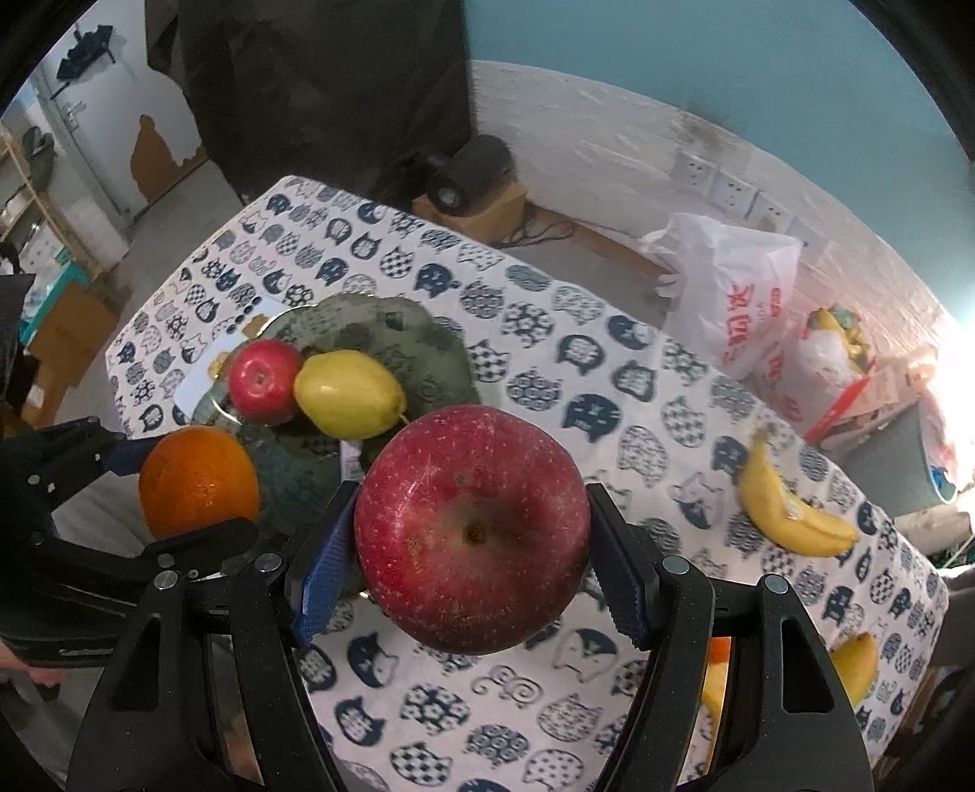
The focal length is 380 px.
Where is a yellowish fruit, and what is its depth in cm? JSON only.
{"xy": [350, 397], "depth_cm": 24.3}
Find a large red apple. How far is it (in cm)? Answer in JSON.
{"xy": [472, 510], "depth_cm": 8.7}
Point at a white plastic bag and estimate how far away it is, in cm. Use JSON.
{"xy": [732, 279], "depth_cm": 49.8}
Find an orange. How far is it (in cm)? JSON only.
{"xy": [198, 479], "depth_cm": 12.4}
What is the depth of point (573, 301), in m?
0.30
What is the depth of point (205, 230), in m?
1.21
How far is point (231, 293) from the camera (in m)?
0.38
